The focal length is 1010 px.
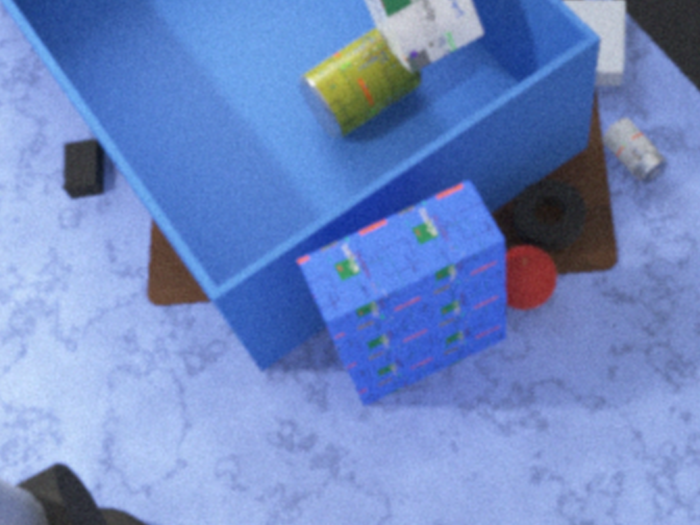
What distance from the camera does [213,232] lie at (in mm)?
1051

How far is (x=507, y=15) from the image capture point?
100.5 centimetres

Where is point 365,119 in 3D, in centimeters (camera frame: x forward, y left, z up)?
(105.1, -1.7, 14.4)

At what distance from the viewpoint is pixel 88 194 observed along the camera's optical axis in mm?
1096

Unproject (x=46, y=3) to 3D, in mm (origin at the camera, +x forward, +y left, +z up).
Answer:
(1223, 353, 300)

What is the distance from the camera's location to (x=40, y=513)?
28.31 inches

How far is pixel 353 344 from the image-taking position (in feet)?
2.69

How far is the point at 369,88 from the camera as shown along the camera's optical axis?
40.46 inches

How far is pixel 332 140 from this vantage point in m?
1.08

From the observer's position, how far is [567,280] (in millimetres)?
975
